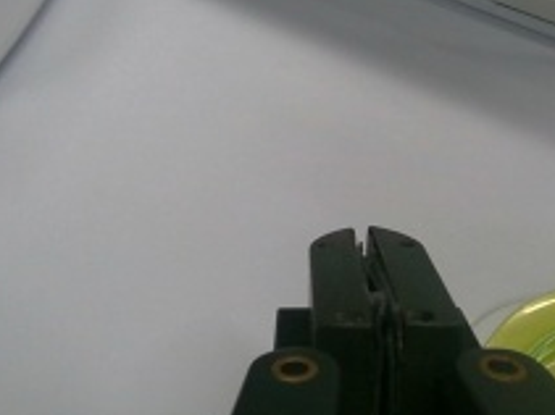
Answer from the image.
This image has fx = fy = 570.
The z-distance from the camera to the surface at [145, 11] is 24.4 cm.
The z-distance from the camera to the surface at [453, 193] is 18.1 cm.
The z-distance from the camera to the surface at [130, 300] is 18.0 cm.
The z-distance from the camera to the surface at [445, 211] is 17.8 cm.
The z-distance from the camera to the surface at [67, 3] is 25.4 cm.
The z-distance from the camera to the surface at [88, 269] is 18.8 cm.
